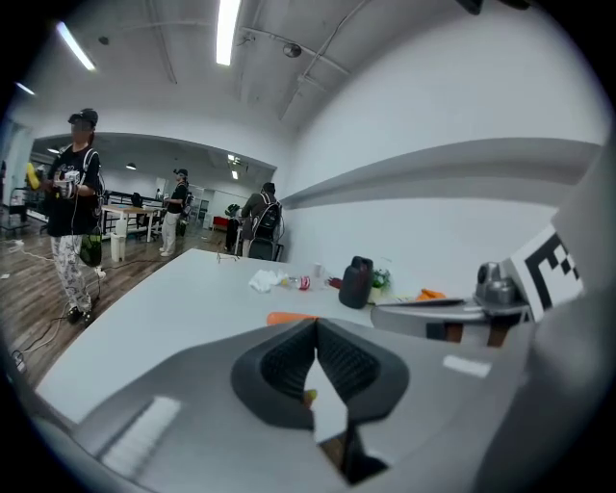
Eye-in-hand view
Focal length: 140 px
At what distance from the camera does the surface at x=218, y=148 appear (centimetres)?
Estimated at 198.3 centimetres.

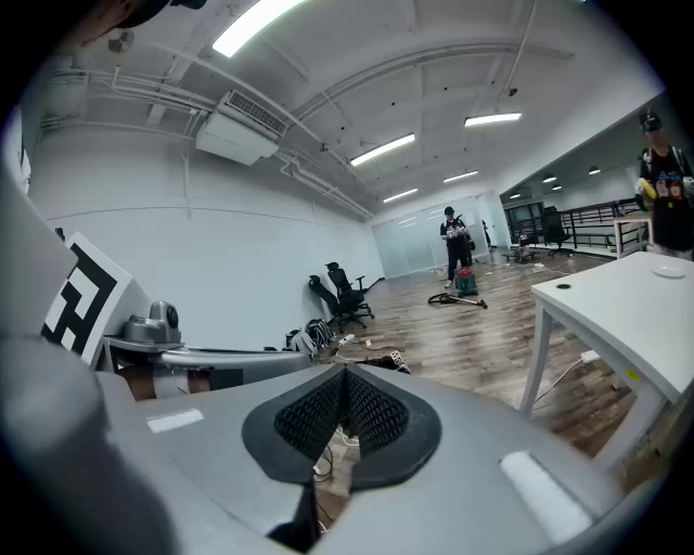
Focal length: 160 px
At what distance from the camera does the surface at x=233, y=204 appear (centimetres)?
Estimated at 171.5 centimetres.

